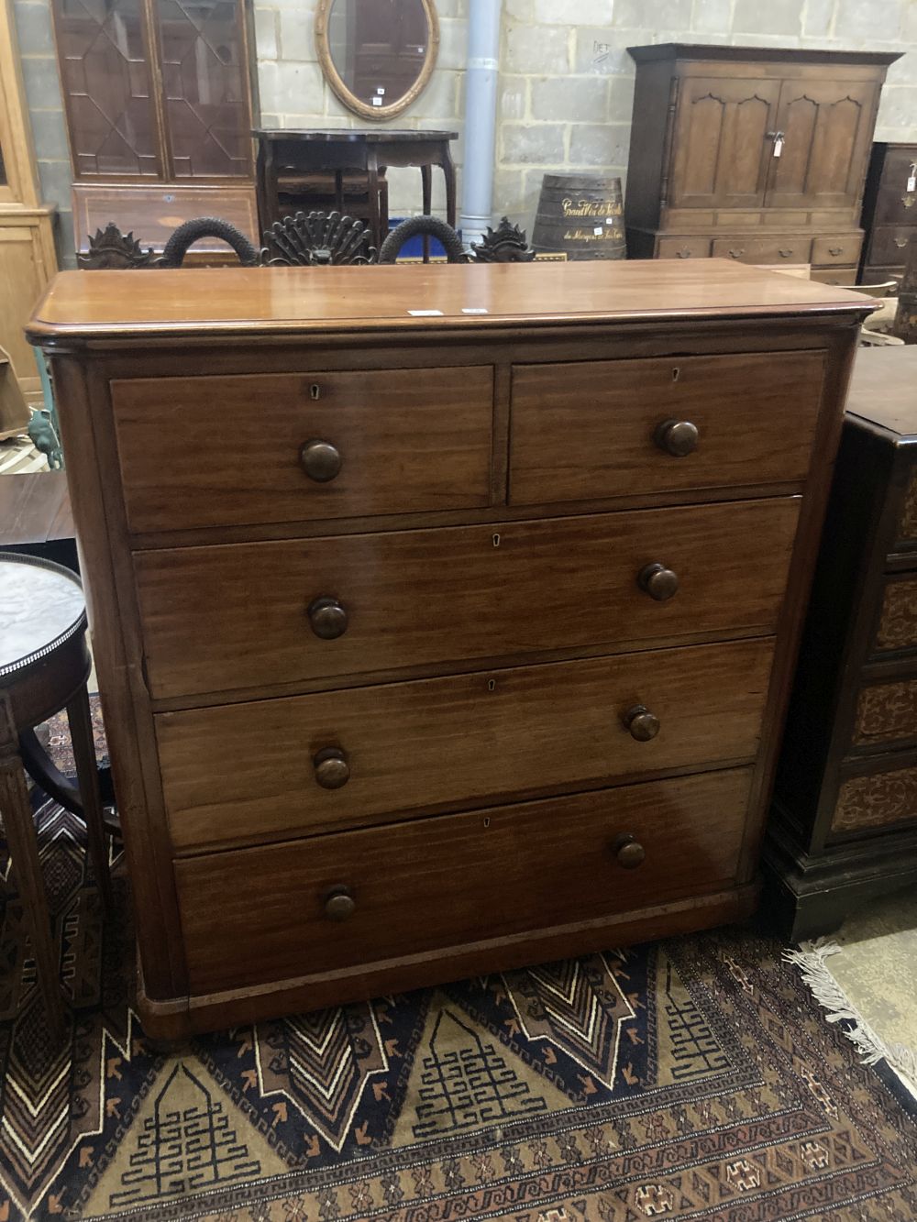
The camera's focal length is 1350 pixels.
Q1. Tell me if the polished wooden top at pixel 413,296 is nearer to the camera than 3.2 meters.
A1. Yes.

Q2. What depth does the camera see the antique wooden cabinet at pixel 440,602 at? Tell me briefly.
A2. 2.12 meters.

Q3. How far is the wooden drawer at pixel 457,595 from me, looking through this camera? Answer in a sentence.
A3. The depth is 2.12 meters.

